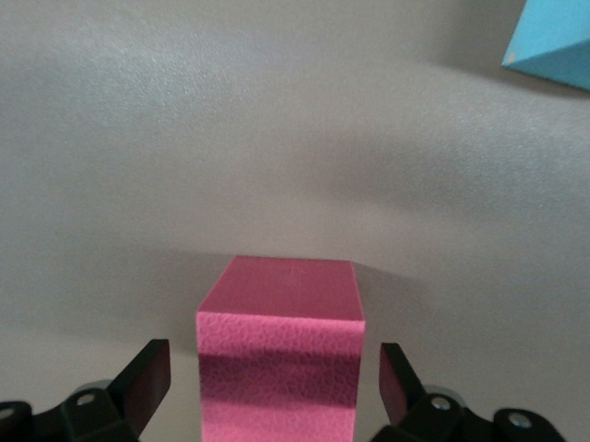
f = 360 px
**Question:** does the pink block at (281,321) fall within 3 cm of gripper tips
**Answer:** No

